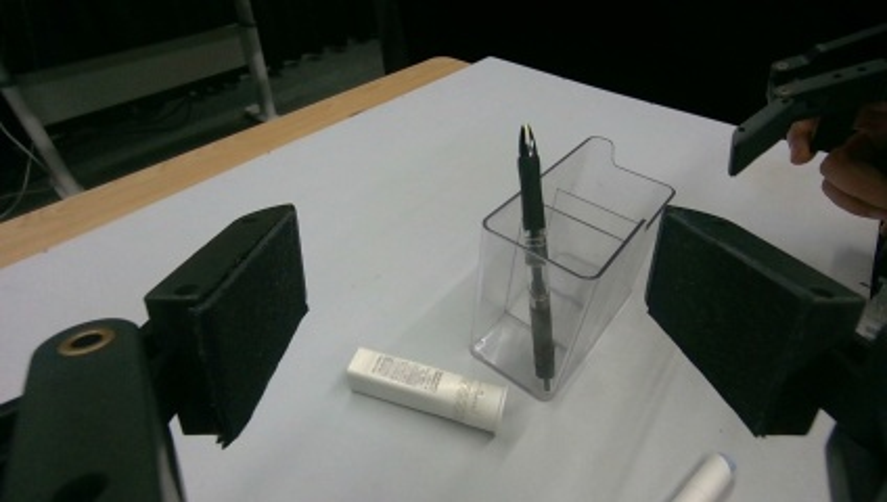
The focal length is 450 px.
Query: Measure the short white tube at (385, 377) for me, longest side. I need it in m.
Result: 0.085 metres
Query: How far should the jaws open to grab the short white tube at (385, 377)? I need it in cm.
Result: 2.3 centimetres
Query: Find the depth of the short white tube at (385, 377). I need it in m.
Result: 0.247 metres
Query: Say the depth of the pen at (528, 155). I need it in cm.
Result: 23.0 centimetres
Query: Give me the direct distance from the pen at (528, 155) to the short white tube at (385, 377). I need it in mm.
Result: 140 millimetres
